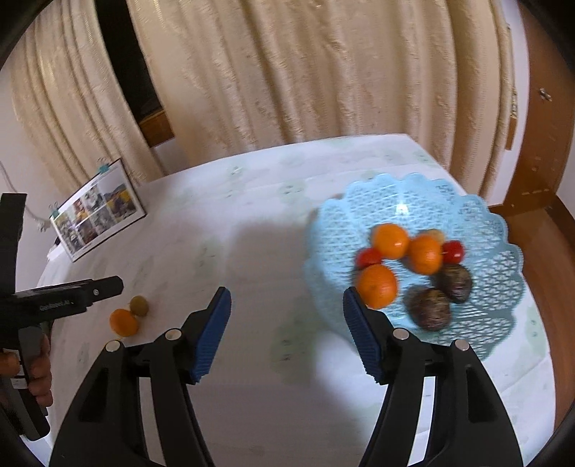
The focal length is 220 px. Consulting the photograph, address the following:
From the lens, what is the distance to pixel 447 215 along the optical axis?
0.205 meters

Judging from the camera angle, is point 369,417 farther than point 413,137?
No

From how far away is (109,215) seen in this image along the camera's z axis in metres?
0.383

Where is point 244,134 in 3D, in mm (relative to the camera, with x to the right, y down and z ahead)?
(-112, -278, 553)

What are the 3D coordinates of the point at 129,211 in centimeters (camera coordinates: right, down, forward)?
(-34.1, -5.3, 39.7)

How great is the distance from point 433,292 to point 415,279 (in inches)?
1.42

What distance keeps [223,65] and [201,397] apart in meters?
0.625

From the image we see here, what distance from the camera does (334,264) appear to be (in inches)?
7.90

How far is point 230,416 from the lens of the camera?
0.142 m

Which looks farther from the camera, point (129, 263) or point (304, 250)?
point (129, 263)

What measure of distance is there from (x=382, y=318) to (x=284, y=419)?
0.134 metres

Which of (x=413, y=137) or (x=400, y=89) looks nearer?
(x=400, y=89)

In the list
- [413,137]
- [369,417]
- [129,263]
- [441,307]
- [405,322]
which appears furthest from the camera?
[413,137]

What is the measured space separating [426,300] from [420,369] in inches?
4.94

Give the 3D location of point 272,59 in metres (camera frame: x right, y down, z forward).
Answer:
(-0.030, -0.423, 0.403)

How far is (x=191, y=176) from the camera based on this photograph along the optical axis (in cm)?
44.6

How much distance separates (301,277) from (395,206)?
0.448 ft

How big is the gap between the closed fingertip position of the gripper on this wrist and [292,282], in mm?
101

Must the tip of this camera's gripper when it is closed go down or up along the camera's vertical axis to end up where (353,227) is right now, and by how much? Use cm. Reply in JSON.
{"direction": "up", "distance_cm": 4.5}

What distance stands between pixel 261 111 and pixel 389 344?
0.703 meters

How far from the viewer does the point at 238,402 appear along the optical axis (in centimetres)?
15.1

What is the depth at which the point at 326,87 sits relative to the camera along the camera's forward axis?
520mm

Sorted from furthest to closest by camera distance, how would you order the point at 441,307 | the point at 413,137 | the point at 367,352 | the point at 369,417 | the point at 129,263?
the point at 413,137, the point at 129,263, the point at 441,307, the point at 369,417, the point at 367,352

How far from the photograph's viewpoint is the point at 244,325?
0.674ft

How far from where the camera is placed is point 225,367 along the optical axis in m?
0.177

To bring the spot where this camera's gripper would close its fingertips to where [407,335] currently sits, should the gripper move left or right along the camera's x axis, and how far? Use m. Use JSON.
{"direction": "right", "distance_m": 0.046}

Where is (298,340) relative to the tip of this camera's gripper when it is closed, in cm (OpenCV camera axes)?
(1.1, 5.8, 5.5)
